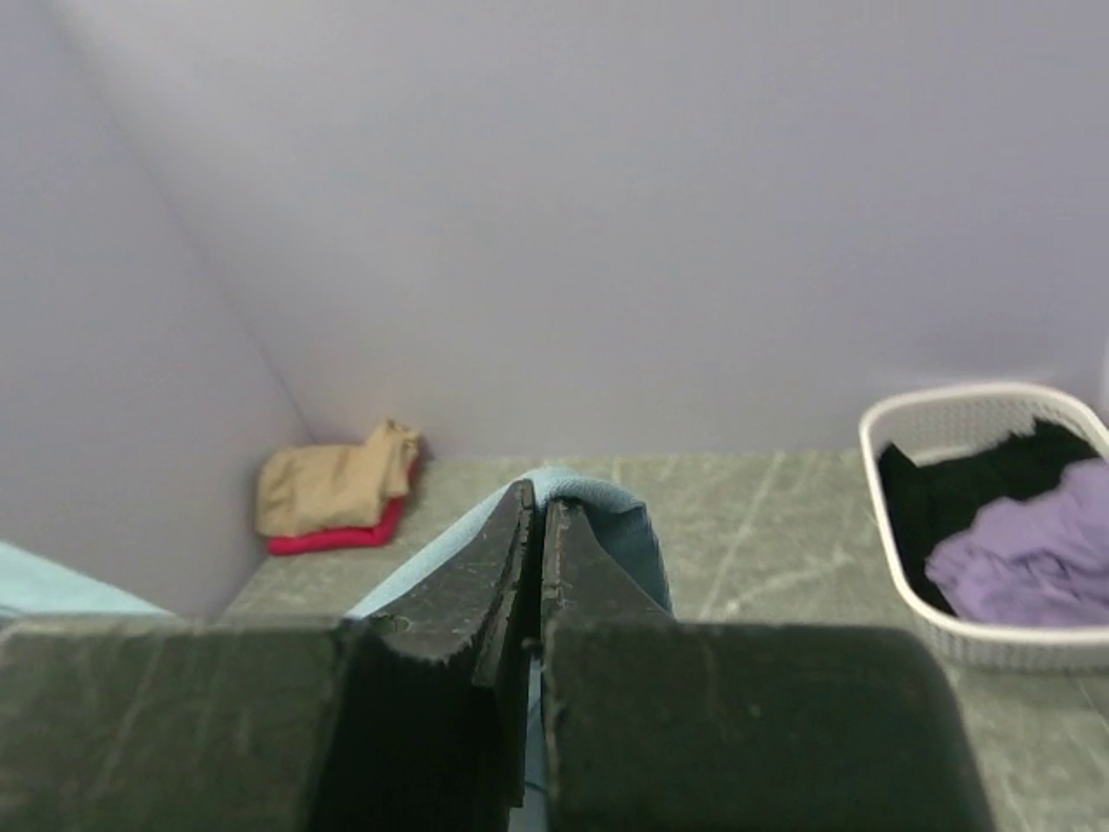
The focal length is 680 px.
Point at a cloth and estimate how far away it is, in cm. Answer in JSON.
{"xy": [321, 486], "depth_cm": 109.5}
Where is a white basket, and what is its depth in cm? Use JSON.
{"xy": [941, 423], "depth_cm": 84.4}
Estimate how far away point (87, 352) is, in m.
0.89
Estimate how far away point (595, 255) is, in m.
0.87
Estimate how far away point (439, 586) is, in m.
0.09
